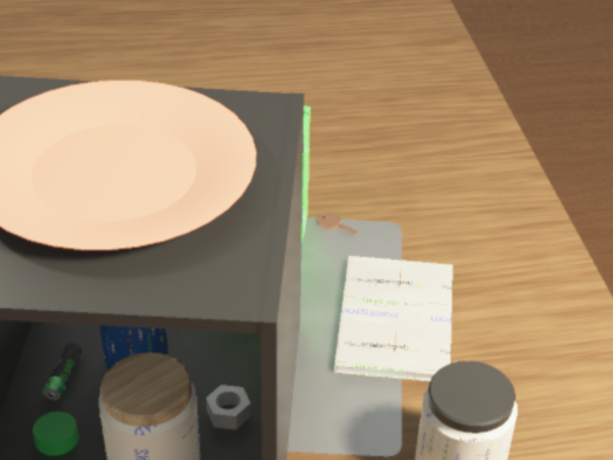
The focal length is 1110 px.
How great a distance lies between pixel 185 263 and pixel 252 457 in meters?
0.293

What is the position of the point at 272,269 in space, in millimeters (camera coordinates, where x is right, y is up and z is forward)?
(-26, -30, 865)

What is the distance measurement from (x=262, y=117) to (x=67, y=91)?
17.4 centimetres

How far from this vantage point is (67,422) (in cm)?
109.3

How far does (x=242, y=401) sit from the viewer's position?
43.78 inches

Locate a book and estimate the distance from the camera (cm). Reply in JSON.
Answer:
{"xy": [394, 319], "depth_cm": 123.7}

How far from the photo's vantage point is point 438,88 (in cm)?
162.9

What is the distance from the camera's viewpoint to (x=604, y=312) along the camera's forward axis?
1267 millimetres

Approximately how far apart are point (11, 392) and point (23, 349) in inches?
2.36

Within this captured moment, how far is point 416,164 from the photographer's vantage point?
4.862 feet

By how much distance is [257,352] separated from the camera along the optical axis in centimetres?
119.3

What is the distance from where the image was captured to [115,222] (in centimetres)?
89.8

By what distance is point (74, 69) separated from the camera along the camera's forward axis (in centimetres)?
164.2

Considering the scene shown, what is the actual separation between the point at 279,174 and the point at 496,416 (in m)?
0.294

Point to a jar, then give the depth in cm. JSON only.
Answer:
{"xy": [151, 426], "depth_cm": 97.5}

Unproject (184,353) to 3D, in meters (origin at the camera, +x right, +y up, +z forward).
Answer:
(-0.130, -0.132, 1.190)

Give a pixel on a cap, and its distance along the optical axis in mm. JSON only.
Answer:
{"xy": [55, 433], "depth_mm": 1083}
